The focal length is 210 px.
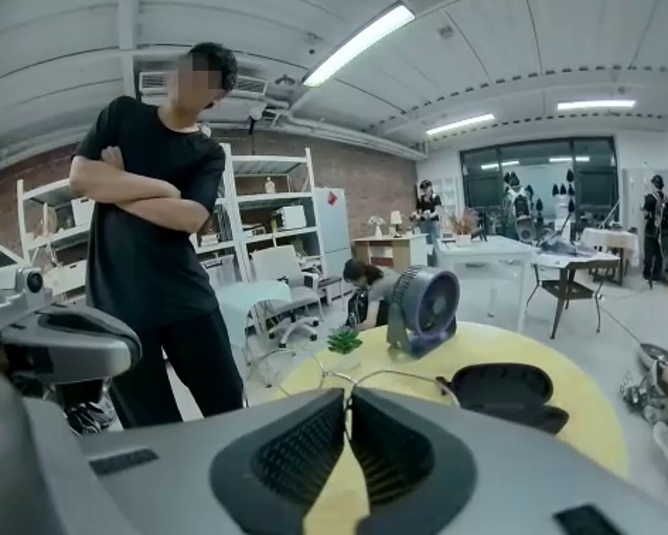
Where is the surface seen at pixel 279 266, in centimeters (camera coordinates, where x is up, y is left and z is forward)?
(1.0, 55.6, 215.2)

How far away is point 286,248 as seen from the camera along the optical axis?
2.205 metres

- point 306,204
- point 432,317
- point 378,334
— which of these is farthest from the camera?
point 306,204

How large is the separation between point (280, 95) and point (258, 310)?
9.144 feet

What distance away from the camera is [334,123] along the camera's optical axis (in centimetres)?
351.3

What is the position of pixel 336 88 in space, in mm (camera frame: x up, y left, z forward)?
(2429, 3, 2444)

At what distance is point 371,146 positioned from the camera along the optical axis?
3.795 meters

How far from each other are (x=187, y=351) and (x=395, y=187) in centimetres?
484.9

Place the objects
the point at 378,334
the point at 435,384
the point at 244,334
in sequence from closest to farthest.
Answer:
the point at 435,384 < the point at 378,334 < the point at 244,334

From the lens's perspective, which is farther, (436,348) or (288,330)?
(288,330)

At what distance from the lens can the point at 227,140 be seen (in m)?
2.439

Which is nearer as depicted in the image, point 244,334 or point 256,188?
point 244,334

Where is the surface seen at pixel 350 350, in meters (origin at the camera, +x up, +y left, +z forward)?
(-0.162, -0.031, 0.398)

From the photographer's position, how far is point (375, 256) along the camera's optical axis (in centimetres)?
340.4

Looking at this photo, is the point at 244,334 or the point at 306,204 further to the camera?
the point at 306,204

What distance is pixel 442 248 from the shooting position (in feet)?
4.574

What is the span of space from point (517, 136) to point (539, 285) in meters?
3.759

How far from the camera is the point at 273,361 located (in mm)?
1683

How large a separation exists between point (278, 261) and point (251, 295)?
0.874 metres

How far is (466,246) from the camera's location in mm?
1270

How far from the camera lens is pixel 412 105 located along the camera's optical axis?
9.639 feet

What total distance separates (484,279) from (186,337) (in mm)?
1600

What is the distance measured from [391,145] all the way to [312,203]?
245.1cm
